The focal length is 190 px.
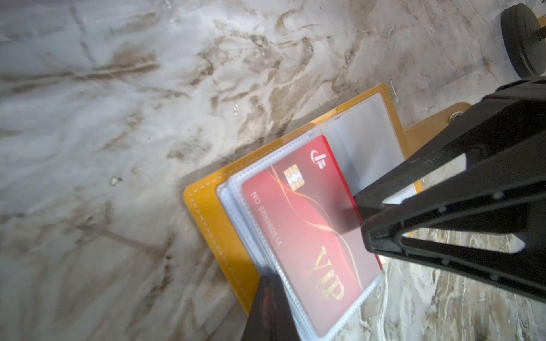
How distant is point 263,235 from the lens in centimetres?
9.0

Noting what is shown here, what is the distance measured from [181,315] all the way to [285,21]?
0.165 m

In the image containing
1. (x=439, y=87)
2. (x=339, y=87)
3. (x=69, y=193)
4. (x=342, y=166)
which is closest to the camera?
(x=69, y=193)

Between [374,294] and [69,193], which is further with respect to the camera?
[374,294]

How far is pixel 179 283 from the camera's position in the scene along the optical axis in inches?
3.37

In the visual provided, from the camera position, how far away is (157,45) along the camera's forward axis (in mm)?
93

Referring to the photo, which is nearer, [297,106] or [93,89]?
[93,89]

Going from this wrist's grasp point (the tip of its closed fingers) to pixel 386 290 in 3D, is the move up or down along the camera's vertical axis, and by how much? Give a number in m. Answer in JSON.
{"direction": "down", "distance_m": 0.023}

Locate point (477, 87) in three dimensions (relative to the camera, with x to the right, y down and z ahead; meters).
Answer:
(0.251, -0.105, 0.234)

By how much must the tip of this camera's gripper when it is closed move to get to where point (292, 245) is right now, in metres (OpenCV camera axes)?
(0.012, -0.020, 0.000)

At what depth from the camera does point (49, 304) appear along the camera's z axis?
2.71 inches

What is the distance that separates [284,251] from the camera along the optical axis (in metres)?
0.092

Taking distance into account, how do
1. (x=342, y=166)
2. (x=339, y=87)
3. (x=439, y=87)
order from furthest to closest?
(x=439, y=87)
(x=339, y=87)
(x=342, y=166)

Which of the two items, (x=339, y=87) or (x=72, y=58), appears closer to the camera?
(x=72, y=58)

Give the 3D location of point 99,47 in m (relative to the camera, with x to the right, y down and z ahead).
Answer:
(-0.073, -0.054, 0.083)

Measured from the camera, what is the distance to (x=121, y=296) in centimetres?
7.7

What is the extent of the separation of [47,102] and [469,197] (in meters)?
0.160

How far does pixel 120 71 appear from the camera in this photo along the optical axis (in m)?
0.085

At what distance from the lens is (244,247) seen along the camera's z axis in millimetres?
91

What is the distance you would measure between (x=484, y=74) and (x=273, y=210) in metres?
0.343

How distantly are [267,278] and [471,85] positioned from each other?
31.5cm

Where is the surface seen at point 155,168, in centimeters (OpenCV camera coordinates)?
(-5.1, -0.4, 8.7)

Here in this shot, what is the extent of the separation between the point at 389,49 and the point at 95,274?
0.798 feet

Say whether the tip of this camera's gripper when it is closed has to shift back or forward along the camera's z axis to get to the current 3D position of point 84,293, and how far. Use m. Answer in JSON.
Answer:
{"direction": "back", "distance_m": 0.021}

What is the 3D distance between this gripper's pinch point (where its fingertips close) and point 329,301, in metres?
0.033

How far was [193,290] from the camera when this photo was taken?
87 mm

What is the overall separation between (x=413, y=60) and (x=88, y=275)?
0.272 m
